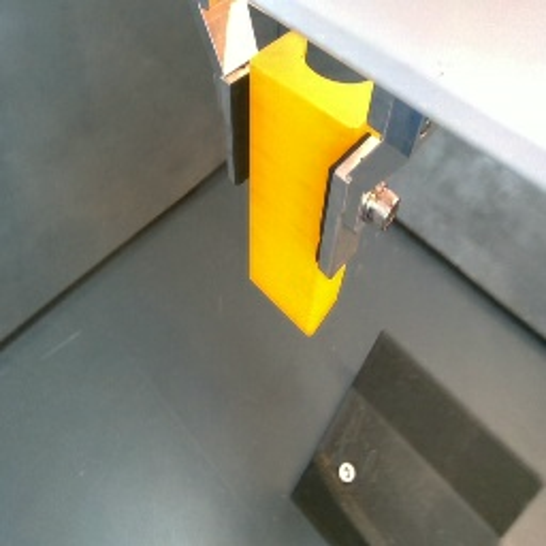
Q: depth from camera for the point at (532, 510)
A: In this image, the depth of the point at (532, 510) is roughly 237 millimeters.
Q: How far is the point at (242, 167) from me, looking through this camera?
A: Measured from the camera, the point at (242, 167) is 160 millimeters away.
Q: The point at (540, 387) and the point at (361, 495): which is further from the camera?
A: Of the point at (540, 387) and the point at (361, 495), the one farther from the camera is the point at (540, 387).
